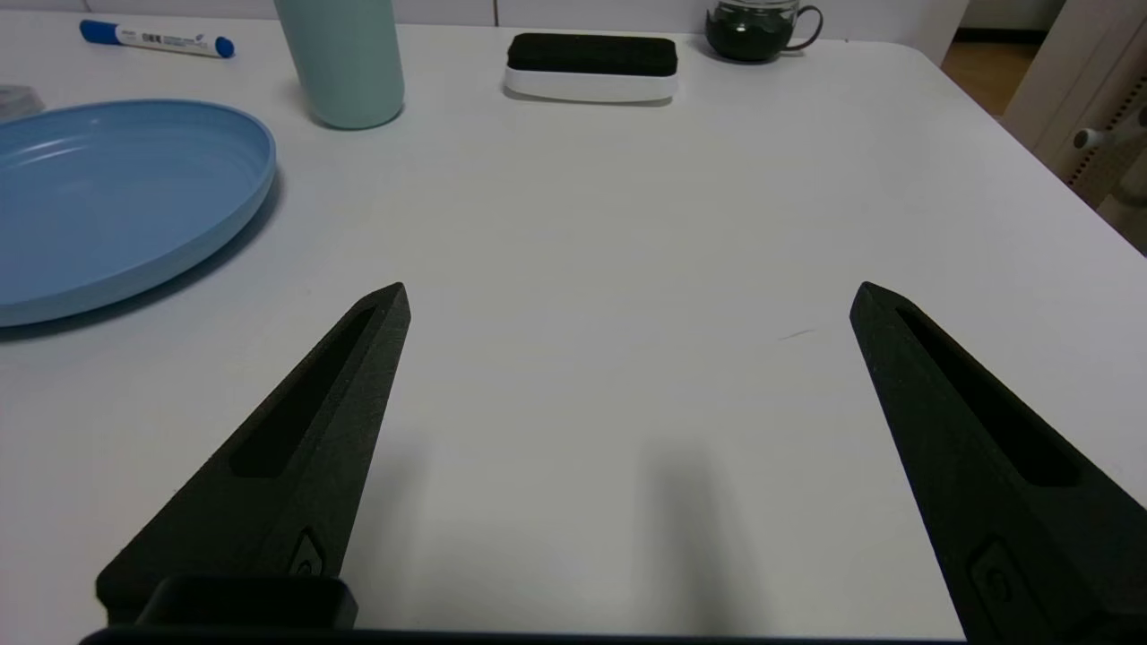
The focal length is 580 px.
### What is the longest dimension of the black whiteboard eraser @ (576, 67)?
0.123 metres

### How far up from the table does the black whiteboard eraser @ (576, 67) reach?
0.032 metres

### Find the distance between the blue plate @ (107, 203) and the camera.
0.319 metres

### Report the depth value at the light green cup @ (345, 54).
0.361 metres

